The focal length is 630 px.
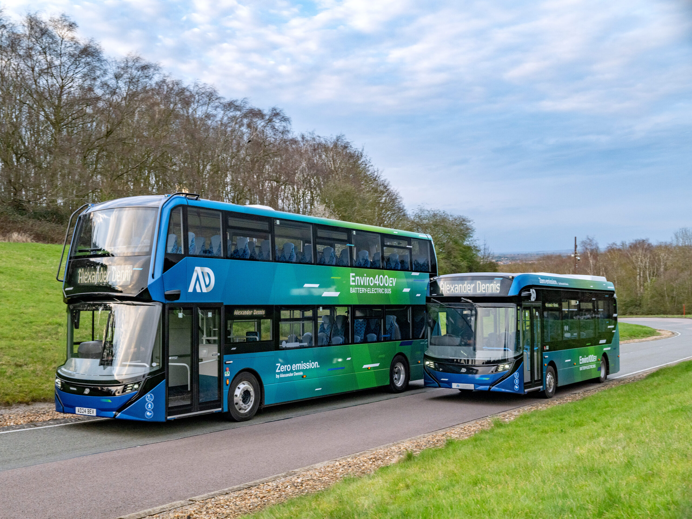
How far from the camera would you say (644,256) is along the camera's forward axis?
2977 inches

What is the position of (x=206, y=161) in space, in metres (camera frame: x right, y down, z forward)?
(-8.05, -5.67, 36.56)

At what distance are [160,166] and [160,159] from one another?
380 mm

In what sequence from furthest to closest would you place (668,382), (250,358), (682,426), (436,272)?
(436,272) → (668,382) → (250,358) → (682,426)

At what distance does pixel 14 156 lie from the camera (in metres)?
32.8

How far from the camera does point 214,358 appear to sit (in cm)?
1164

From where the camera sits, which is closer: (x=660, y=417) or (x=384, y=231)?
(x=660, y=417)

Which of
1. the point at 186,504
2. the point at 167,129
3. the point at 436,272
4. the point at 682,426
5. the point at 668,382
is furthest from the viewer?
the point at 167,129

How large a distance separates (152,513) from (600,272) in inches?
3047

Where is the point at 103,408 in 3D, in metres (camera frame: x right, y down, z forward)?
(-3.99, 2.46, 10.38)

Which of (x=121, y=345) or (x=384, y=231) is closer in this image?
(x=121, y=345)

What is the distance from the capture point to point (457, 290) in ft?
50.3

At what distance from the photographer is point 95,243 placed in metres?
11.2

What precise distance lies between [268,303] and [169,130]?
2583cm

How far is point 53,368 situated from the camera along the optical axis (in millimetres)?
15141

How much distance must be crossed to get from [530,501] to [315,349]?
914 cm

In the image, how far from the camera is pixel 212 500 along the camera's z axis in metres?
6.86

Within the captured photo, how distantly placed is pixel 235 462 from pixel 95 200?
1054 inches

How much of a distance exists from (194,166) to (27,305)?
17.7 m

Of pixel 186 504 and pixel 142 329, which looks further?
pixel 142 329

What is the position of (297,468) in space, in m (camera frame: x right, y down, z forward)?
(-0.66, 2.82, 8.52)

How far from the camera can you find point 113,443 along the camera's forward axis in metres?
10.0

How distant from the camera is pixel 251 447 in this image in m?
9.92
